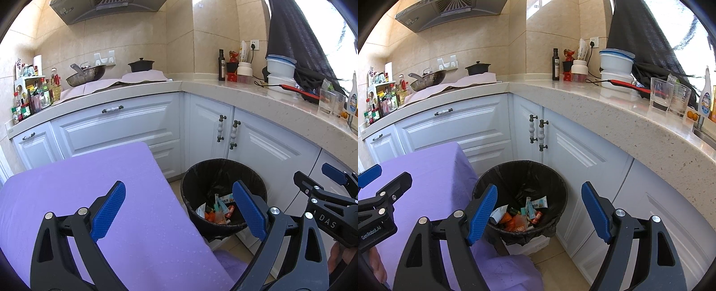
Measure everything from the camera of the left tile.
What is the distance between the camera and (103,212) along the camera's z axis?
70 mm

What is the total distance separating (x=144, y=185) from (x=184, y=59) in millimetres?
910

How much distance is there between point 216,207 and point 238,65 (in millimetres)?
871

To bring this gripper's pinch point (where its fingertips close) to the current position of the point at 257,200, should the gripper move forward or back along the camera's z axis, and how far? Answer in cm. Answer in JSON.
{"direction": "back", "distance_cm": 5.3}

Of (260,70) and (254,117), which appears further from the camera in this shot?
(260,70)

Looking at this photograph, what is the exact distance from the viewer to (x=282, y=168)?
328mm

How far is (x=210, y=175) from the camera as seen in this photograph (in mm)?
494

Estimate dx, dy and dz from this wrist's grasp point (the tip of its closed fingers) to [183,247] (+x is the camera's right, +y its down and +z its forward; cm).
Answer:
(0.6, 12.1, 3.7)

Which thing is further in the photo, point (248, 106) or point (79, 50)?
point (79, 50)

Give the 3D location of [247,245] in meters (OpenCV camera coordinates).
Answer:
(0.352, 0.526, 0.513)

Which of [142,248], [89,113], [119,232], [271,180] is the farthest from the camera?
[89,113]

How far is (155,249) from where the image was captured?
16.4 centimetres

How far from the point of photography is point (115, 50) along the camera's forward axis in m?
0.892

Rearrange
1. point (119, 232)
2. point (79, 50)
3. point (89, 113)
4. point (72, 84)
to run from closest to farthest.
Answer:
point (119, 232)
point (89, 113)
point (72, 84)
point (79, 50)

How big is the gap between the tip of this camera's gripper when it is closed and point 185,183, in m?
0.286

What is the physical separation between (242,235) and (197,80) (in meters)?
0.891

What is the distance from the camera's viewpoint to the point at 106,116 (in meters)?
0.645

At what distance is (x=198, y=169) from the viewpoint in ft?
1.517

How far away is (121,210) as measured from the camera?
22.8 cm

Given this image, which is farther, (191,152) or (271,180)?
(191,152)

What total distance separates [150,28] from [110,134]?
40.92 inches

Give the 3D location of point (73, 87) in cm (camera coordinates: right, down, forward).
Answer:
(-67.4, -36.2, 62.7)

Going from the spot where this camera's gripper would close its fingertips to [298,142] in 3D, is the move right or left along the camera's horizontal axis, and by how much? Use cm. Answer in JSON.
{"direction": "right", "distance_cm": 31.3}

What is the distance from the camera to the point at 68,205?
21.5 centimetres

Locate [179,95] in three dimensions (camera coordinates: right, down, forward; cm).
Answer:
(-0.4, -28.7, 77.1)

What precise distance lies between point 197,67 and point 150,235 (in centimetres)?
90.5

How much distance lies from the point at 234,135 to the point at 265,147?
0.400ft
